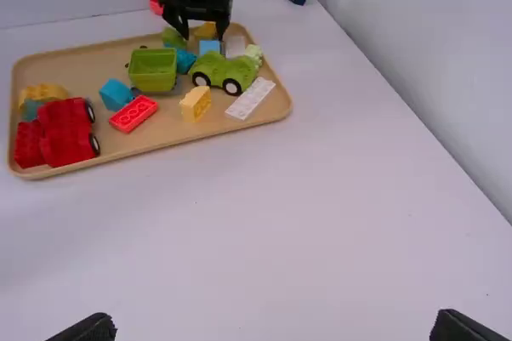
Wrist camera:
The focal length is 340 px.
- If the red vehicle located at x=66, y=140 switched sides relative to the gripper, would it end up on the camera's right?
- yes
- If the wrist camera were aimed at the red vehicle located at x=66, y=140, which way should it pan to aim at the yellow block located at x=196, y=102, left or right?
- right
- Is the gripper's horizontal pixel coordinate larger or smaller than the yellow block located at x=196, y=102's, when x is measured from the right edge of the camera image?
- smaller
